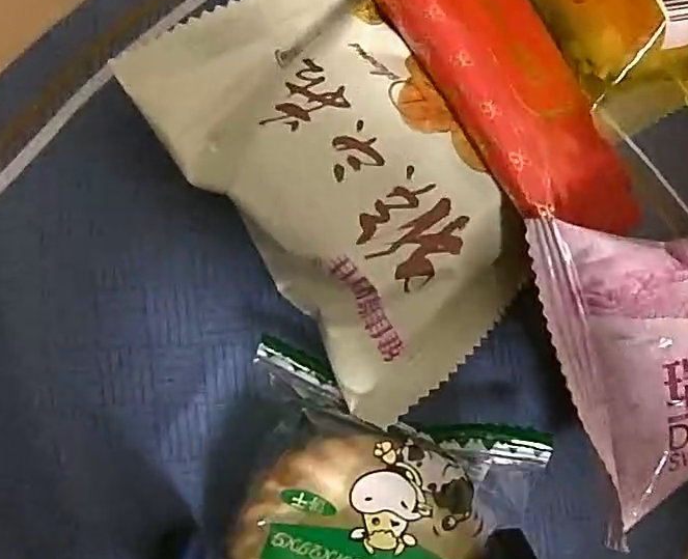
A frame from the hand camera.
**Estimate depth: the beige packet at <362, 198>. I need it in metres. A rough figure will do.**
0.12 metres

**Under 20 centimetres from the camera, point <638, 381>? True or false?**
true

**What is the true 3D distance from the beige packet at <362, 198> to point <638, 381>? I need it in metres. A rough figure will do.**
0.06 metres

